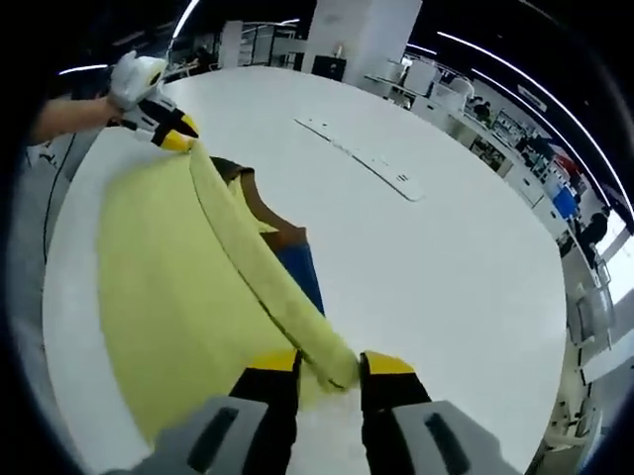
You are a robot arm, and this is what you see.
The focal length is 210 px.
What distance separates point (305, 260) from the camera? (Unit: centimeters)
17.6cm

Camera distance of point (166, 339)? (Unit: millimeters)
114mm

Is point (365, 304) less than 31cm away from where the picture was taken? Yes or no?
yes

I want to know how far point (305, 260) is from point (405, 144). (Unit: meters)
0.392m

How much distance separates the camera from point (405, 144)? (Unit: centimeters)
40.2cm

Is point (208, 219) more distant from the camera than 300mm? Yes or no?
no

